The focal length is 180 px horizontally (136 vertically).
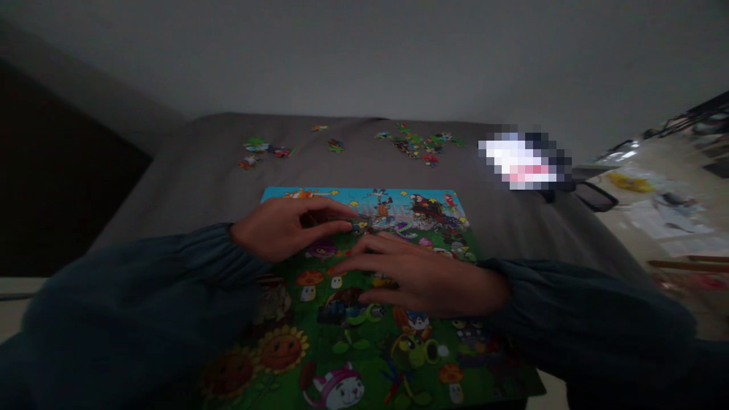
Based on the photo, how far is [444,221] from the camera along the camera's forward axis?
10.65 inches

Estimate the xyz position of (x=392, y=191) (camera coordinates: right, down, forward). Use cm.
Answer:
(3.6, -3.1, 29.3)

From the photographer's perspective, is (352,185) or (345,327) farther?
(352,185)

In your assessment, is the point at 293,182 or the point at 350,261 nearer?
the point at 350,261

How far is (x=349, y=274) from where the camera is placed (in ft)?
0.701

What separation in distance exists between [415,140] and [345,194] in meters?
0.226

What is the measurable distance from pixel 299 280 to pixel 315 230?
8.1 centimetres

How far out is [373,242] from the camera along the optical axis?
0.183m

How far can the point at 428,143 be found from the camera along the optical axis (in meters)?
0.376

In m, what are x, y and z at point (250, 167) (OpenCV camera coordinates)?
(-0.188, -0.081, 0.288)

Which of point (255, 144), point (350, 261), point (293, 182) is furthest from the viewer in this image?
point (255, 144)

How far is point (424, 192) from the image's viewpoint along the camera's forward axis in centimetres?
30.0

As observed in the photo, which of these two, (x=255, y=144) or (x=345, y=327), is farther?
(x=255, y=144)

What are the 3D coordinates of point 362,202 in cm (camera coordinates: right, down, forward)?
(-1.0, -0.7, 27.4)

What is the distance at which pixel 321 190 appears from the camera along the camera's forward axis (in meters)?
0.281

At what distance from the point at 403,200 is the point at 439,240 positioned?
93 mm

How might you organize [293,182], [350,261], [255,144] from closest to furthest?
[350,261] → [293,182] → [255,144]

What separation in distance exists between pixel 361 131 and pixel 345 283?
35.8cm

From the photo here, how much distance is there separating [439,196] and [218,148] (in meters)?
0.381

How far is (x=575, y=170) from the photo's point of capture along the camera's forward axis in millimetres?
860

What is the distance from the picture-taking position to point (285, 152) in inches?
12.18

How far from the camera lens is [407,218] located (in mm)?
266

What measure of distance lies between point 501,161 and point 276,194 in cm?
39.8
